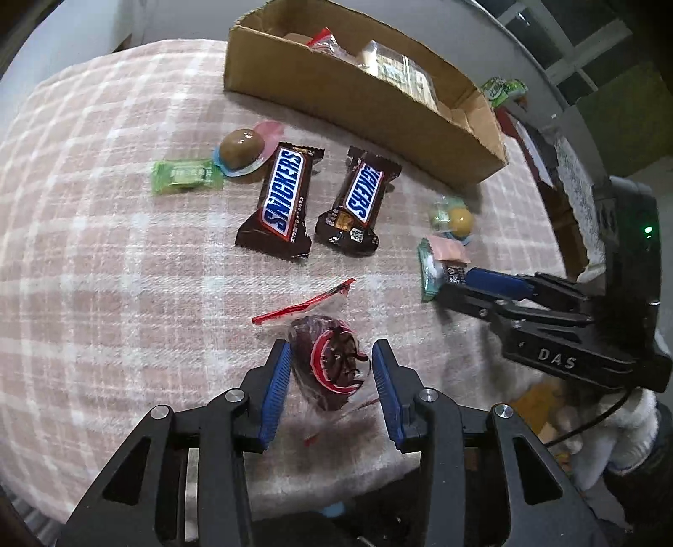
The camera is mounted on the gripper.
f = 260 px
(1) Estimate the camera's range to the green packet at column 503, row 91.
Solution: ~55.4 cm
(2) please estimate depth for the dark red-wrapped candy at column 330, row 370
Solution: ~11.2 cm
(3) need distance the green candy at column 185, row 177 to the dark red-wrapped candy at column 330, row 370
Solution: ~13.9 cm
(4) Camera distance of the spot at pixel column 471, row 391?
Solution: ~17.7 cm
